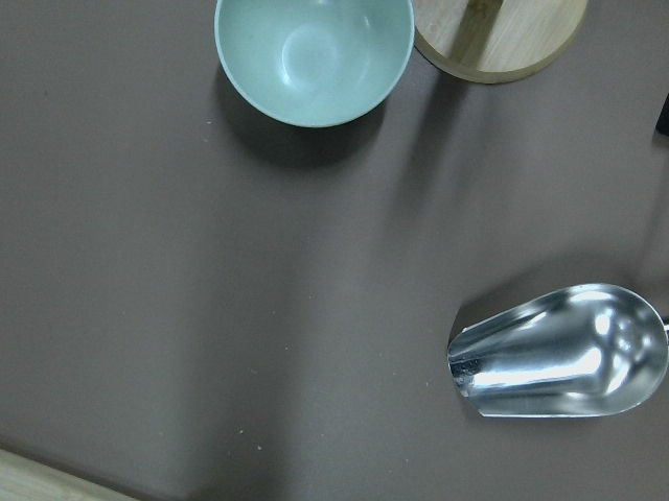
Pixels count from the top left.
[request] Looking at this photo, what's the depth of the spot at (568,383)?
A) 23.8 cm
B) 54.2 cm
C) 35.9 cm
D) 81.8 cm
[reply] C)
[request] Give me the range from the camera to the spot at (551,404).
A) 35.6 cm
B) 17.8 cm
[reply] A)
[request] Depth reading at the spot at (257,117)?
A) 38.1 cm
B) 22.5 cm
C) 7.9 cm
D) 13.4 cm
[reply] A)
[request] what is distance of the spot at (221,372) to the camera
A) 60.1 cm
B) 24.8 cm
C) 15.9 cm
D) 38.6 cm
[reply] D)
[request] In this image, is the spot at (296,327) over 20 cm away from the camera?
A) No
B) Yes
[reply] B)
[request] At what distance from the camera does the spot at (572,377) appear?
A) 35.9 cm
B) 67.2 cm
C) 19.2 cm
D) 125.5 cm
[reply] A)
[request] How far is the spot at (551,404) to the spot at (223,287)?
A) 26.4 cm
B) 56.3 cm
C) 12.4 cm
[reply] A)
